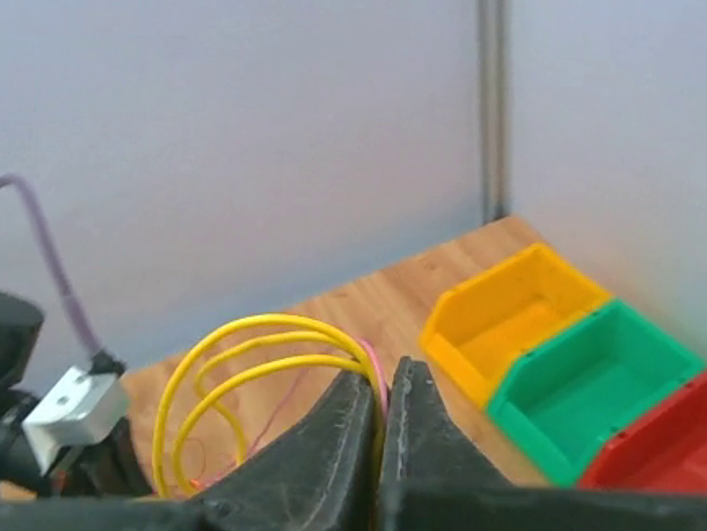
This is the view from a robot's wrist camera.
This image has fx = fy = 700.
The surface at (409, 213) lies at a distance from the surface at (172, 75) of about 364 millimeters.
From the look of it, the surface at (172, 75) is 725 millimeters from the camera.
The surface at (75, 456) has a depth from the camera of 478 millimeters.
In camera coordinates, the surface at (449, 317) has a depth of 779 millimeters.
For the surface at (601, 296) versus the surface at (105, 409), the deeper object is the surface at (601, 296).
Weighing the surface at (409, 213) against the surface at (294, 374) for camera distance, the nearer is the surface at (294, 374).
The surface at (449, 317) and the surface at (601, 296) sit about 167 millimeters from each other.
